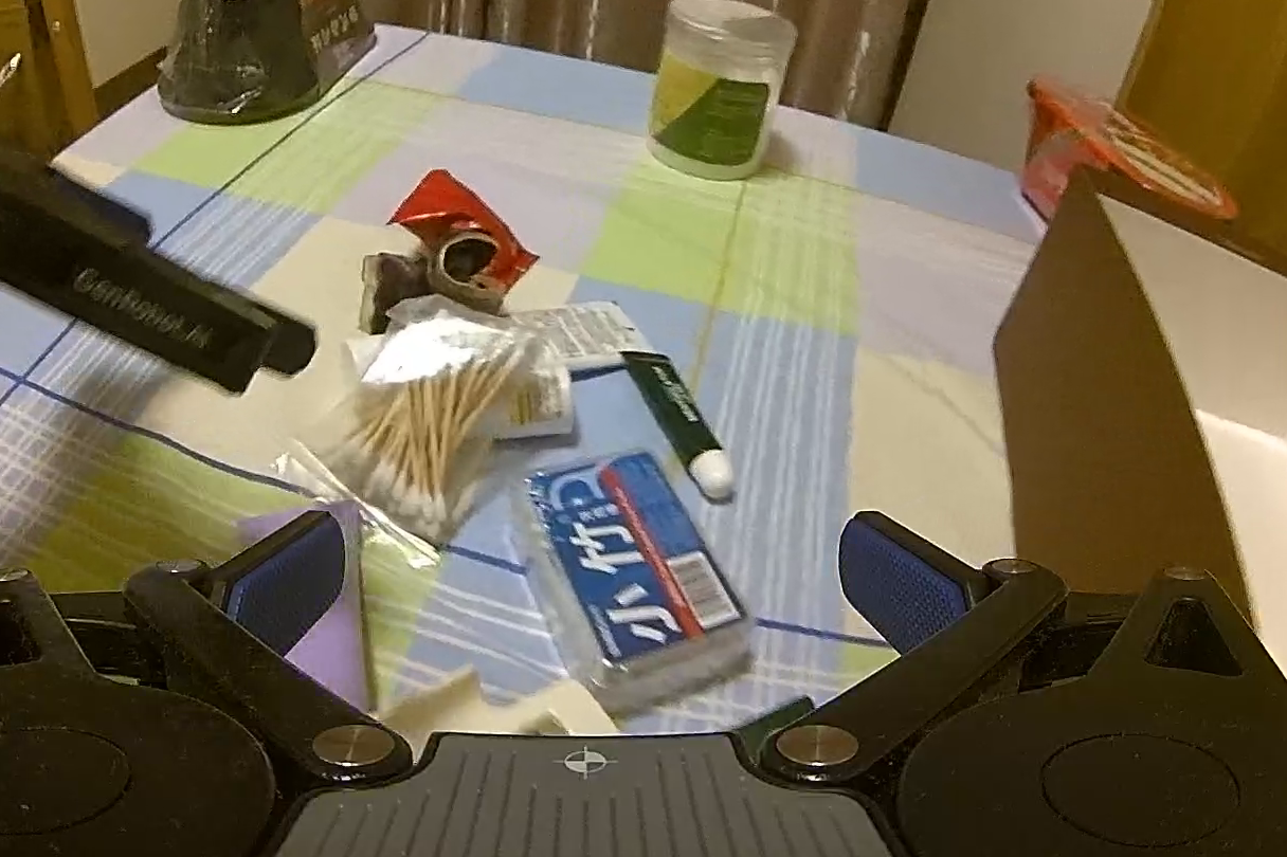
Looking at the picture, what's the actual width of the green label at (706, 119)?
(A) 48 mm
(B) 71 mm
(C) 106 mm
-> (B)
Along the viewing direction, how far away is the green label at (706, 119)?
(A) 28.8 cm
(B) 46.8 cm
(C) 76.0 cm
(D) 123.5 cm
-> (B)
